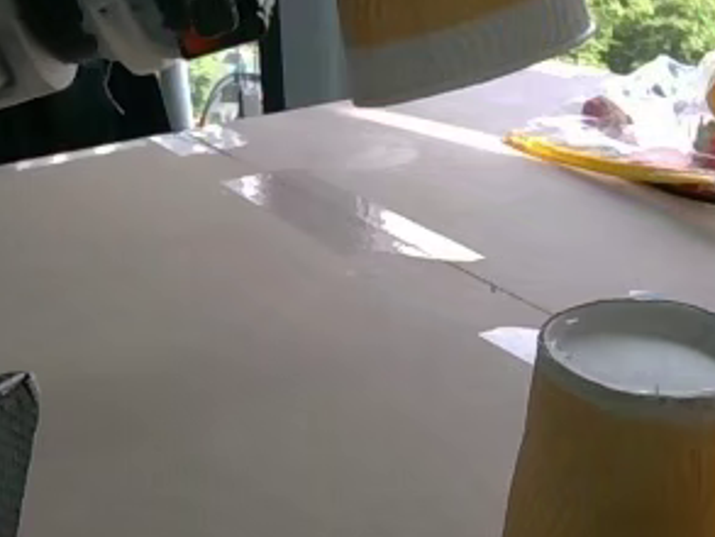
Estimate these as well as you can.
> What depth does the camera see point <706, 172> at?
58.5 cm
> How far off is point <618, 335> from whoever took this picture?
24.6 cm
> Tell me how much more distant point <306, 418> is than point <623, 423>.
14.8 cm
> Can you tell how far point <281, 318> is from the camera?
45.4 cm
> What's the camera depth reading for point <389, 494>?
32.4 cm
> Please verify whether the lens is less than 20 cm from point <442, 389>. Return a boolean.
false
